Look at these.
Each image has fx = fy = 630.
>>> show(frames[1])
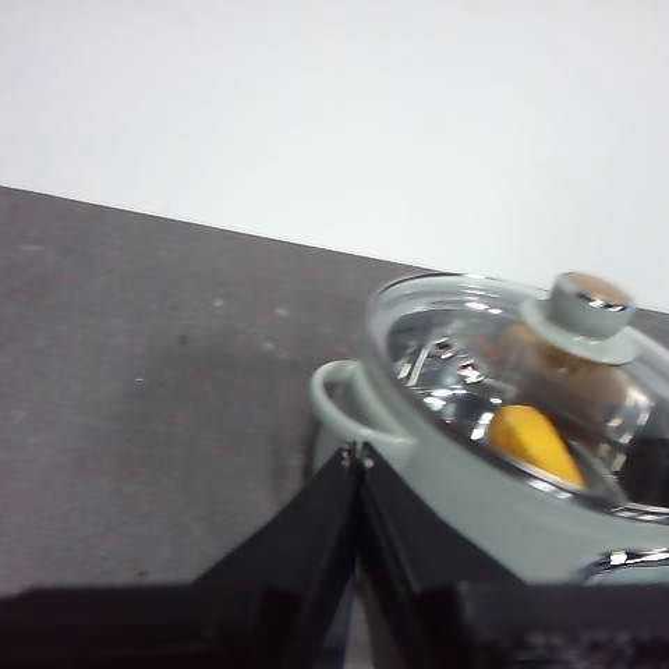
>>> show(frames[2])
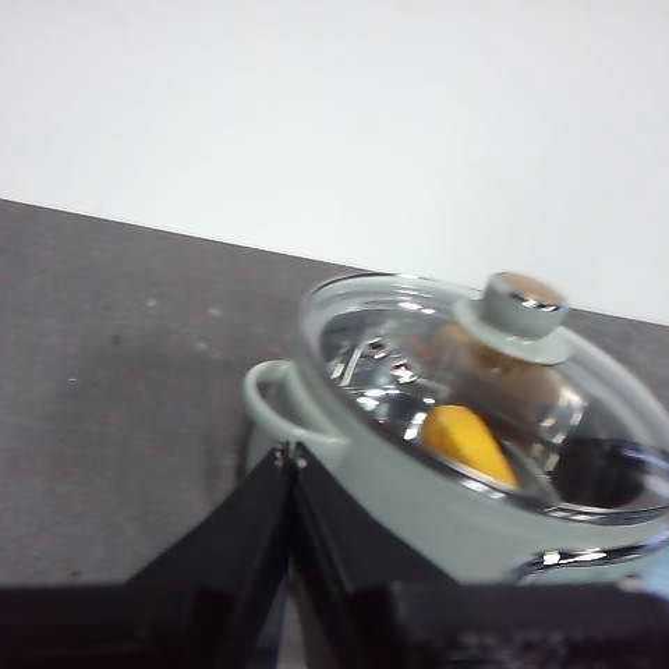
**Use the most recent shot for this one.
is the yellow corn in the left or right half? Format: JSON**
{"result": "right"}

